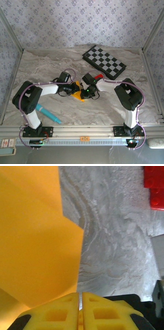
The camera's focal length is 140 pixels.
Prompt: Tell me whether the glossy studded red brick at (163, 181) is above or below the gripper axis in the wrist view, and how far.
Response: up 6.9 centimeters

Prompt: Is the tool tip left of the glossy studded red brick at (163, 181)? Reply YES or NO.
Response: YES

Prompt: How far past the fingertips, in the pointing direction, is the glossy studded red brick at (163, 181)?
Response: 9.8 centimeters

